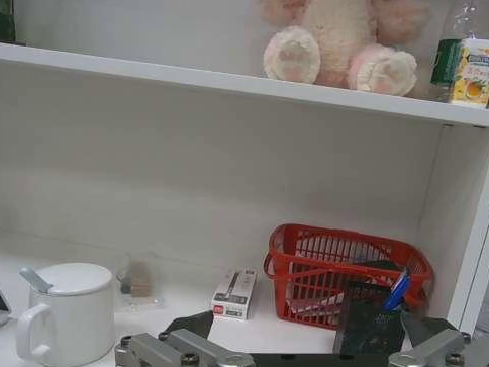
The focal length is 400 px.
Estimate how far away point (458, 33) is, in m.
0.505
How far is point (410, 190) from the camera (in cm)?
70.7
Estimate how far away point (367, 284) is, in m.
0.530
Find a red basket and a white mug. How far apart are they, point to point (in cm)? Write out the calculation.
Red basket: at (311, 263), depth ≈ 56.3 cm
White mug: at (65, 331), depth ≈ 43.6 cm
Difference across the image ≈ 28.8 cm
Depth difference = 56.3 − 43.6 = 12.7 cm
Distance = √(difference across the image² + depth difference²) = √(28.8² + 12.7²) = 31.5 cm
